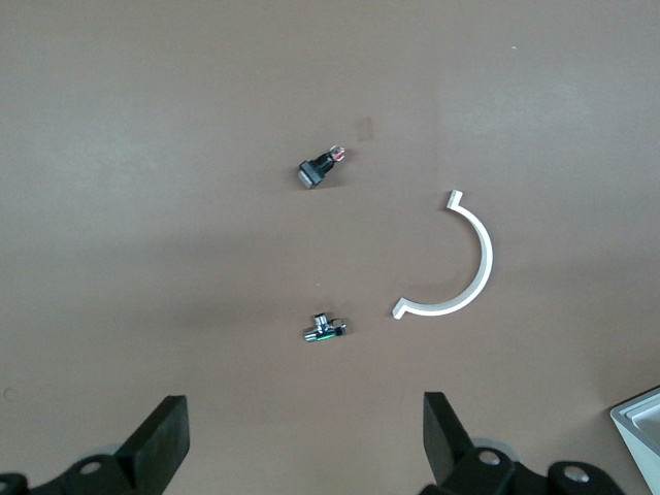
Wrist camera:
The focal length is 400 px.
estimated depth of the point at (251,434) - 621 millimetres
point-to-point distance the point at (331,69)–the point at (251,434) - 547 millimetres
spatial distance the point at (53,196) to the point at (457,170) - 564 millimetres
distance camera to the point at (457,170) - 535 millimetres
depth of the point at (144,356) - 602 millimetres
